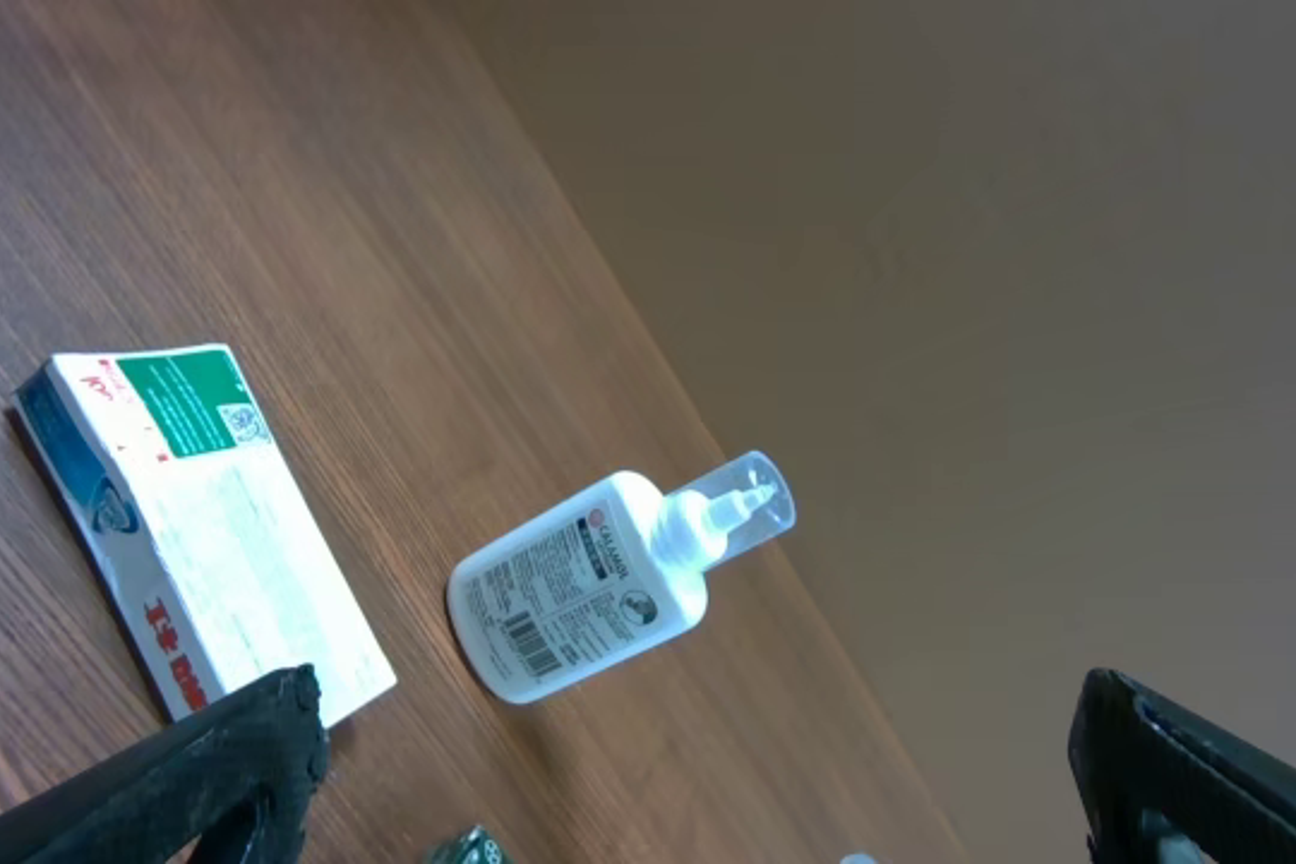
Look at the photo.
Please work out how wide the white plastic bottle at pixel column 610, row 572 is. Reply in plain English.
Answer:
My estimate is 0.061m.
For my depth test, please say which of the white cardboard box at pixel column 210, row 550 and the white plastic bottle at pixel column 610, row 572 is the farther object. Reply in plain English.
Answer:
The white plastic bottle, I'd say.
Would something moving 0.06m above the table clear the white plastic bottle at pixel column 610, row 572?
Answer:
no
